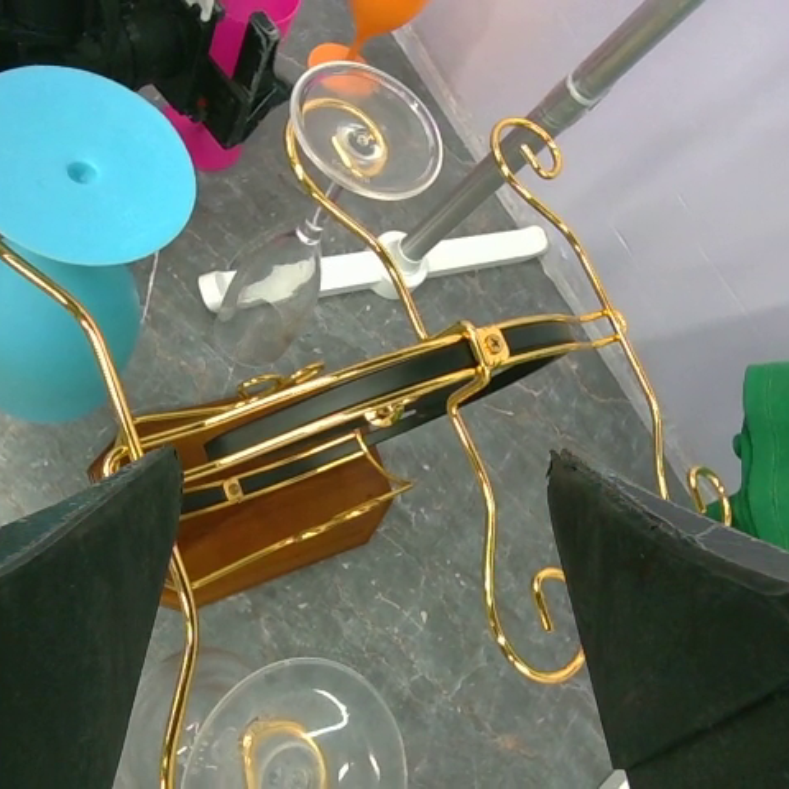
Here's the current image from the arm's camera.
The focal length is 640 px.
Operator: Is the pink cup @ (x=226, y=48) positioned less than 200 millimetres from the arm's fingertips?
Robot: No
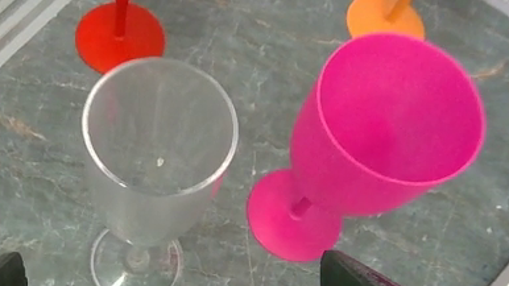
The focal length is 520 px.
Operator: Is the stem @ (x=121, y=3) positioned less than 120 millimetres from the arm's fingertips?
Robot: No
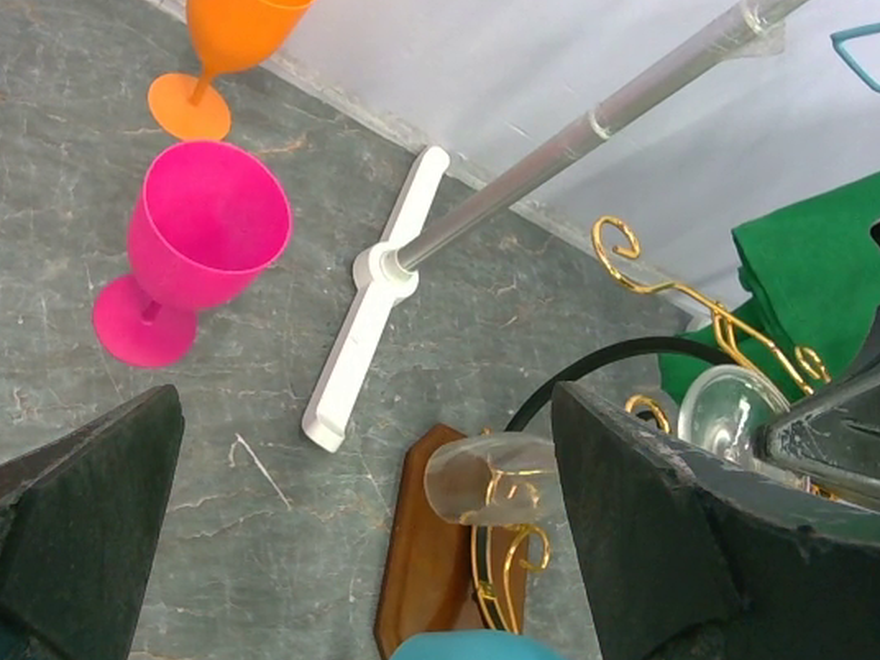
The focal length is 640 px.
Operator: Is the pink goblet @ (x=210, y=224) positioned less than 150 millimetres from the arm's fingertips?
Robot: No
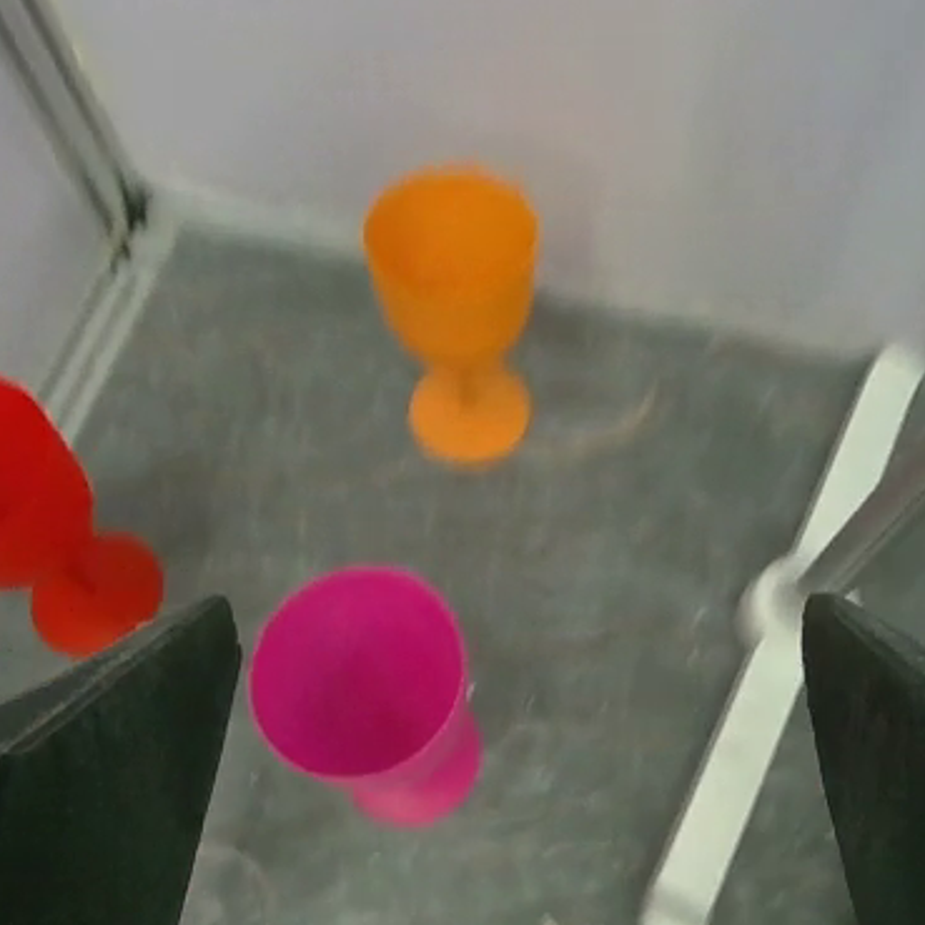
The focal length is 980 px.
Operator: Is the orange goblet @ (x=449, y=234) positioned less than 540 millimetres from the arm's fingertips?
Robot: Yes
